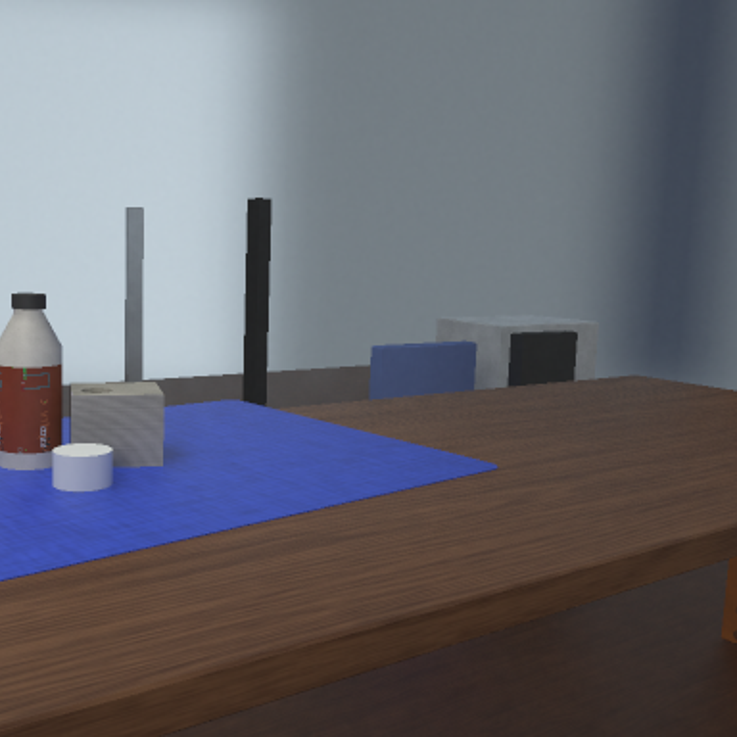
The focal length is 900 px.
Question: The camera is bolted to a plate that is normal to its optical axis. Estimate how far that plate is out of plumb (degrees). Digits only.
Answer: 8

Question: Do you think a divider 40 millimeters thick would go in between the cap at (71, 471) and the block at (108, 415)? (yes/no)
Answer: No

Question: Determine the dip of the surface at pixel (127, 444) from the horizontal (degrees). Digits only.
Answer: 90

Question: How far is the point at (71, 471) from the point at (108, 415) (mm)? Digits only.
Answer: 89

